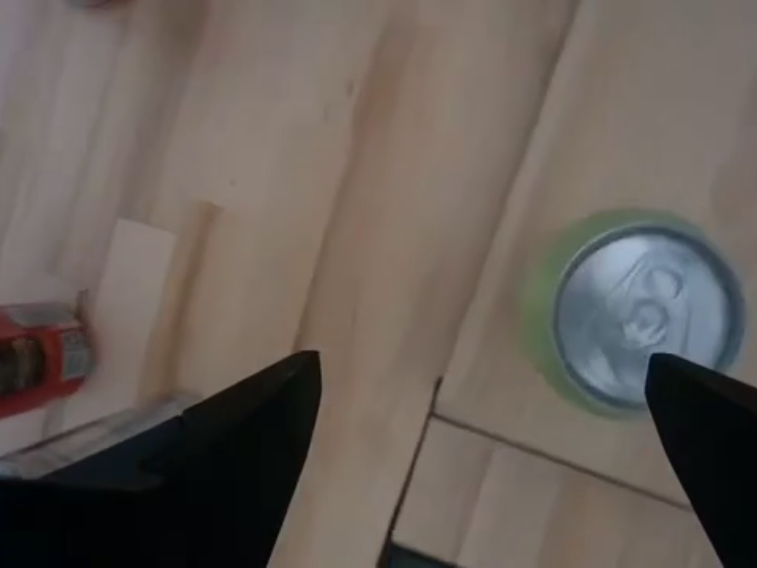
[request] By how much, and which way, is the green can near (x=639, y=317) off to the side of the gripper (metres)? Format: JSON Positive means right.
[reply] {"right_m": 0.044}
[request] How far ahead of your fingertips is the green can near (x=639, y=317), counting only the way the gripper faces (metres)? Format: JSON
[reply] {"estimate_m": 0.033}
